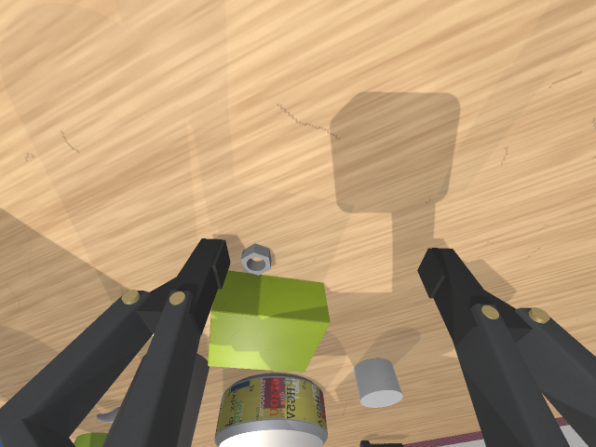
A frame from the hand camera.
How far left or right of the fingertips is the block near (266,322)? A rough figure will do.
Left by 25 millimetres

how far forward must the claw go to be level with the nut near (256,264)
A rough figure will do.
6 millimetres

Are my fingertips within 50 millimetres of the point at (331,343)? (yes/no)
No

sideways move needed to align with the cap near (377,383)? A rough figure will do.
Right by 44 millimetres

